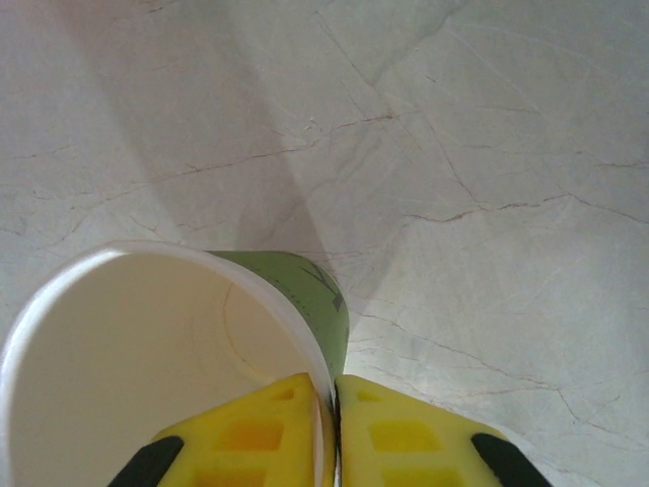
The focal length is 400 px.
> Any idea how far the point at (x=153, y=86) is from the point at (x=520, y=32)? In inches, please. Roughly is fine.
The vector from the point at (x=153, y=86) to the point at (x=520, y=32) has a length of 7 in.
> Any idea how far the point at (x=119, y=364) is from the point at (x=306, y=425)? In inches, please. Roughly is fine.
The vector from the point at (x=119, y=364) to the point at (x=306, y=425) has a length of 3 in.
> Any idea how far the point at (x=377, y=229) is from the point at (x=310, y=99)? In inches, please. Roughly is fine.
The vector from the point at (x=377, y=229) to the point at (x=310, y=99) has a length of 3 in.
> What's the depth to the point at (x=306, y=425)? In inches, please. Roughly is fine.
The estimated depth of the point at (x=306, y=425) from the camera is 3 in.
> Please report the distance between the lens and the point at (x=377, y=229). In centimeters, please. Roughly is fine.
Along the camera's viewing axis, the point at (x=377, y=229) is 18 cm out.
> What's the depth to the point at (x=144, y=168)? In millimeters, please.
From where the picture was taken, the point at (x=144, y=168) is about 203 mm away.
